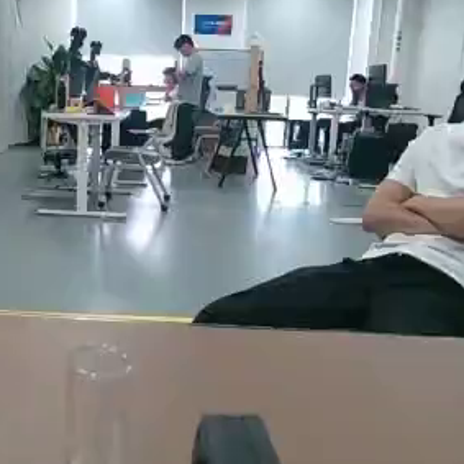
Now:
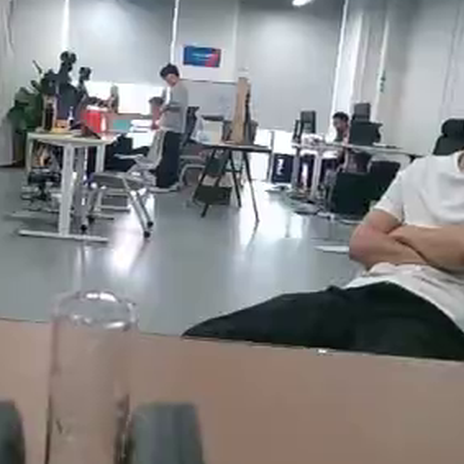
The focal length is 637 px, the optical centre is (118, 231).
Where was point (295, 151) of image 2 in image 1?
[311, 116]
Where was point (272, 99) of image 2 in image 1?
[287, 64]
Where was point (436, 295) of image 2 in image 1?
[449, 265]
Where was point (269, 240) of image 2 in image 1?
[287, 208]
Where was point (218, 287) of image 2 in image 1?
[238, 259]
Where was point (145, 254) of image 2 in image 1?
[163, 228]
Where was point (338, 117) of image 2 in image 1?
[355, 79]
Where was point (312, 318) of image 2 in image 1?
[327, 291]
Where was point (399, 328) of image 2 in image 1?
[412, 298]
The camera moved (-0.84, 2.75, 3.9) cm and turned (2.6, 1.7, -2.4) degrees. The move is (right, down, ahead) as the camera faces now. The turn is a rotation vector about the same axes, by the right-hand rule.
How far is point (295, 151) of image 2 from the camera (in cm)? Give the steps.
Same point in image 1: (311, 116)
Lens distortion: small
Corrected for the turn = (311, 116) rotated by (-2.6, -1.7, 2.4) degrees = (293, 154)
Shift in y = 154 - 151 = 3 px, too small to triangulate
Depth: about 703.0 cm
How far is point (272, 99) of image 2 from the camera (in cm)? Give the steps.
Same point in image 1: (287, 64)
Lens distortion: small
Corrected for the turn = (287, 64) rotated by (-2.6, -1.7, 2.4) degrees = (271, 102)
Shift in y = 102 - 99 = 3 px, too small to triangulate
Depth: about 713.8 cm
